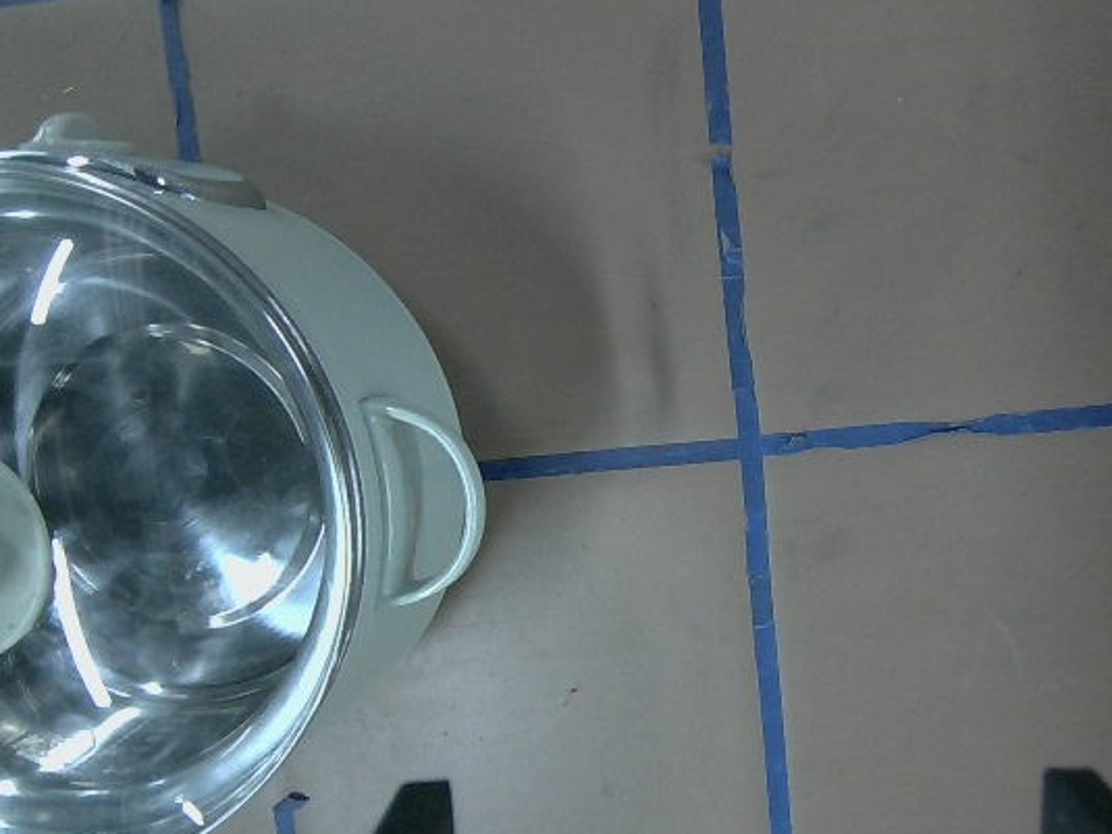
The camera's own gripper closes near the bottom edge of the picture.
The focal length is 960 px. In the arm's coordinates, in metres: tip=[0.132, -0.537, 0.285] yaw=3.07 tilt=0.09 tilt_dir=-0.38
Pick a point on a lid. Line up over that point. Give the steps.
Lid: at (177, 531)
Going straight down, the gripper lands at: (750, 532)
Gap right in the image: about -0.243 m
Gap up in the image: about 0.010 m
Image right, in the arm's axes = (cos(yaw), sin(yaw)) = (cos(3.07), sin(3.07)) = (-0.997, 0.072)
Image up, in the arm's axes = (-sin(yaw), cos(yaw)) = (-0.072, -0.997)
Move = gap right * image right + gap up * image up = -0.243 * (-0.997, 0.072) + 0.010 * (-0.072, -0.997) = (0.242, -0.027) m
Target = tip + move = (0.132, -0.537) + (0.242, -0.027) = (0.374, -0.564) m
Distance to move = sqrt(0.242^2 + (-0.027)^2) = 0.244 m
Lined up before moving (within 0.02 m)? 0.244 >= 0.02, so no
